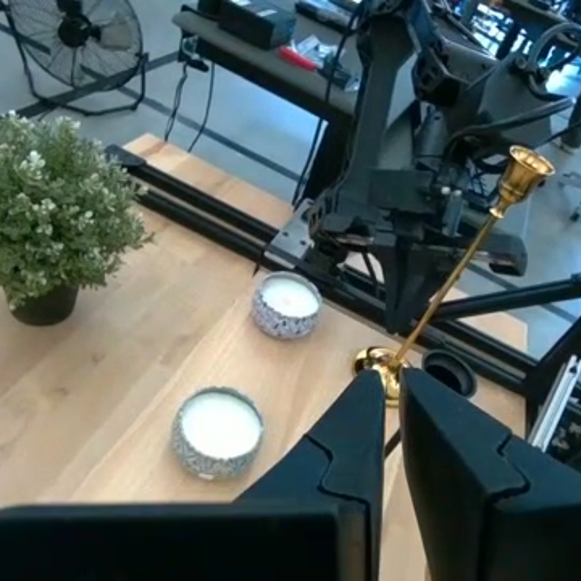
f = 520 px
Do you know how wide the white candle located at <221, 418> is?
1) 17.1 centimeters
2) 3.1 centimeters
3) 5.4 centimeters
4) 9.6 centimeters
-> 3
